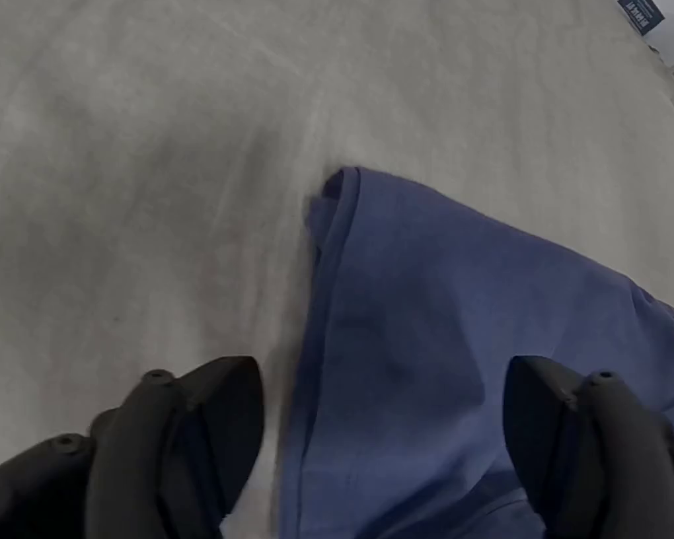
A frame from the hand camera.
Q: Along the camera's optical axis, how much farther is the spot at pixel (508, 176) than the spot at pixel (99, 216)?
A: approx. 93 mm
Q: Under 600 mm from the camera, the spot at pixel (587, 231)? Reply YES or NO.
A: YES
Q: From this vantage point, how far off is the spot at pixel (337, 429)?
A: approx. 121 mm
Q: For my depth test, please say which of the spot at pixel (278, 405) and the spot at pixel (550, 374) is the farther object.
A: the spot at pixel (278, 405)
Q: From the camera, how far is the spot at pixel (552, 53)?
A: approx. 283 mm
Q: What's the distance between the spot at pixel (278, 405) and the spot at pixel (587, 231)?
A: approx. 245 mm
